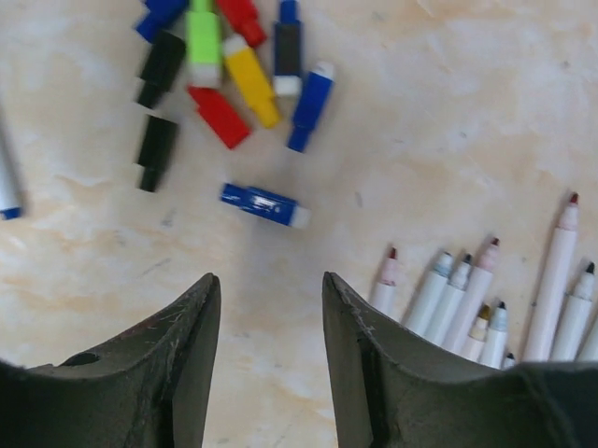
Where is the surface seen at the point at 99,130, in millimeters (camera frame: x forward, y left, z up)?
(188, 95, 45)

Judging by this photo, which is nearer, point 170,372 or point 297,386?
point 170,372

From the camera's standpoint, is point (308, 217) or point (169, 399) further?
point (308, 217)

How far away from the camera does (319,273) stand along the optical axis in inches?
7.70

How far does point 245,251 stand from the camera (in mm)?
194

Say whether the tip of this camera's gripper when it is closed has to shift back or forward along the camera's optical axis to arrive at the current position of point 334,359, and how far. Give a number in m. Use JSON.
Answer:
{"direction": "back", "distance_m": 0.033}

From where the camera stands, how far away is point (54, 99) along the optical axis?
0.610 ft

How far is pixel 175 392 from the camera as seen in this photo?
78mm

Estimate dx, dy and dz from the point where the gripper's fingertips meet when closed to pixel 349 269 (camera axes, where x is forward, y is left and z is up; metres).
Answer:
(0.047, -0.034, 0.000)

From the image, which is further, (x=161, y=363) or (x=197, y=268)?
(x=197, y=268)

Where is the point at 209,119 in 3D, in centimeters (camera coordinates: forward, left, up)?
(17.7, 4.0, 4.6)

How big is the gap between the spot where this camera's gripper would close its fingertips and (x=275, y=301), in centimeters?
5.1

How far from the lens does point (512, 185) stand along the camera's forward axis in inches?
7.58

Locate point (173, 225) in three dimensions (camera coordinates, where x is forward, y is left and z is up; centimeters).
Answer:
(19.2, 6.1, -0.1)

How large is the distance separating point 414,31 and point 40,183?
0.625 feet

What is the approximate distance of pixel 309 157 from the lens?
0.624 ft

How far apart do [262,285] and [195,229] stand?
0.137ft

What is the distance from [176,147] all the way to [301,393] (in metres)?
0.135

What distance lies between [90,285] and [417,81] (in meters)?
0.185

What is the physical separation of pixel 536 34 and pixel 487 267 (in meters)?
0.109

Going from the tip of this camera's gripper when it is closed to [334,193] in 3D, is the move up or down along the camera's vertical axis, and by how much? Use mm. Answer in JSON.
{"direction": "up", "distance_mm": 36}

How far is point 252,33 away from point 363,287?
0.414ft

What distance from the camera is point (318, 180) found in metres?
0.191

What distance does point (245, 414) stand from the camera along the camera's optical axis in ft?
0.662

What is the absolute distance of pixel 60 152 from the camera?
0.188m
